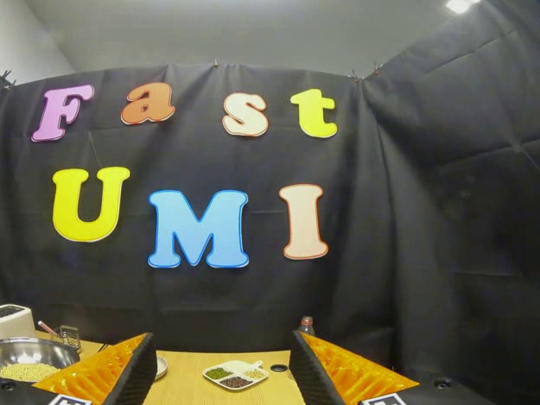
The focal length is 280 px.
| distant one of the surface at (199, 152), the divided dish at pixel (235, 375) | The surface at (199, 152) |
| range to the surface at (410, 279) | 0.77 meters |
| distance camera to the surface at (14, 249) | 0.73 meters |
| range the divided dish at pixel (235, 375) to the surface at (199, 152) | 0.89 meters |
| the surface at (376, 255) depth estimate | 0.97 meters |
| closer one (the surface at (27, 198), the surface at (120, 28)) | The surface at (27, 198) |
